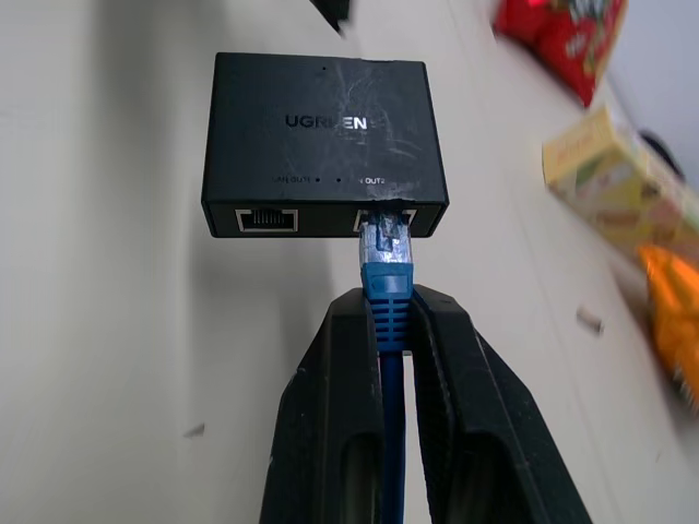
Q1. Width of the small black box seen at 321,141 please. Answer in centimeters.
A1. About 6 centimeters.

